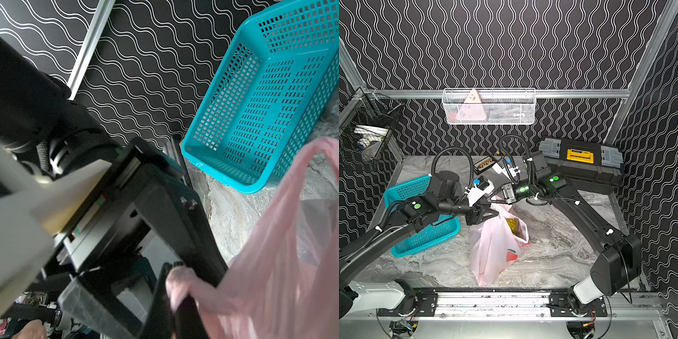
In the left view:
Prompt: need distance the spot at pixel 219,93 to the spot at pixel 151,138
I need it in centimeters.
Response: 34.8

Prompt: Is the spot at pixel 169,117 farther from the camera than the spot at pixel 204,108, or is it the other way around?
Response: spot at pixel 169,117

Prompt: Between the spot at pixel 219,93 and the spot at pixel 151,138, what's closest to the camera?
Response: spot at pixel 219,93

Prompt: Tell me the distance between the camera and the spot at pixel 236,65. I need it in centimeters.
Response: 48.2

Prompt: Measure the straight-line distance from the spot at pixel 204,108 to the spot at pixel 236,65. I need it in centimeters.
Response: 13.4

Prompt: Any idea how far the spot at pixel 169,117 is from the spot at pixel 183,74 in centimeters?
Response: 15.3

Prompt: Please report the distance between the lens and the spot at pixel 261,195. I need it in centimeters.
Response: 39.0

